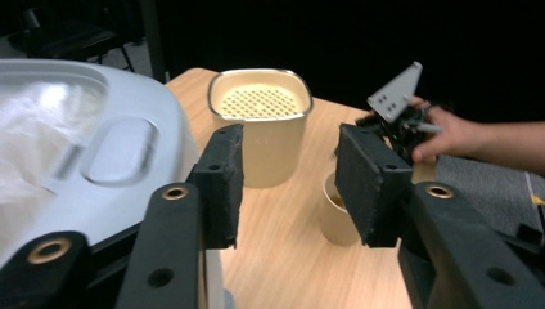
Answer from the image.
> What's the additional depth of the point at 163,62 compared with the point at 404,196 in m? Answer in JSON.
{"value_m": 1.429}
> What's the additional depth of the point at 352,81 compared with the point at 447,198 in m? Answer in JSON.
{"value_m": 0.851}
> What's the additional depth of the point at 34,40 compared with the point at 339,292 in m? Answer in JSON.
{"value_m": 1.057}
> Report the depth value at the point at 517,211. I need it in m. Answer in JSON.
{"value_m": 1.283}
